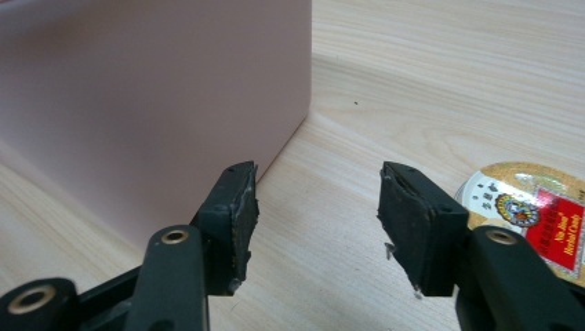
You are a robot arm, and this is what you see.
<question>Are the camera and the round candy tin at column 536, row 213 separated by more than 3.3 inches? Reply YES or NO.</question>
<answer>YES</answer>
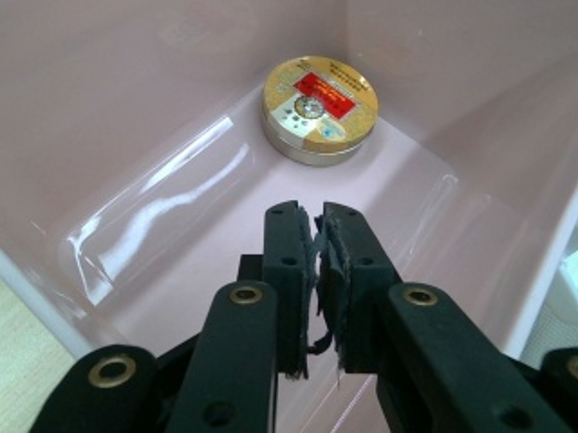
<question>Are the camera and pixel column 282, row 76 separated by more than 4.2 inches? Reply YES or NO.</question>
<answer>YES</answer>
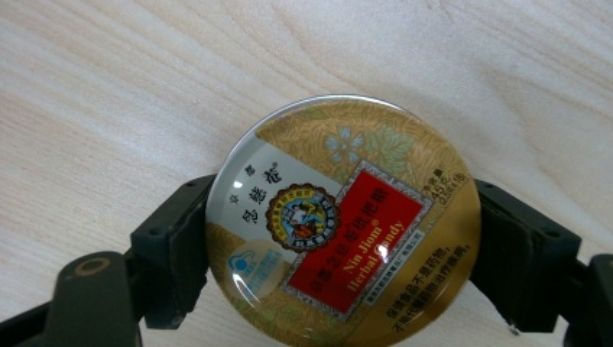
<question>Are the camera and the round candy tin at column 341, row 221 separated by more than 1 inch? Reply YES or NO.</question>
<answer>YES</answer>
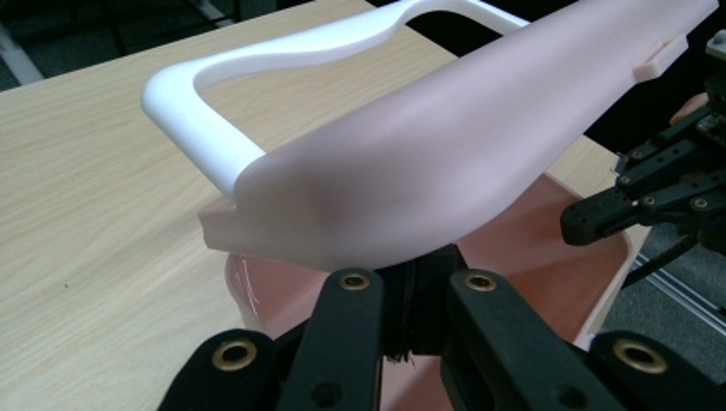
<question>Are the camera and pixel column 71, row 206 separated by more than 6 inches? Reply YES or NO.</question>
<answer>YES</answer>
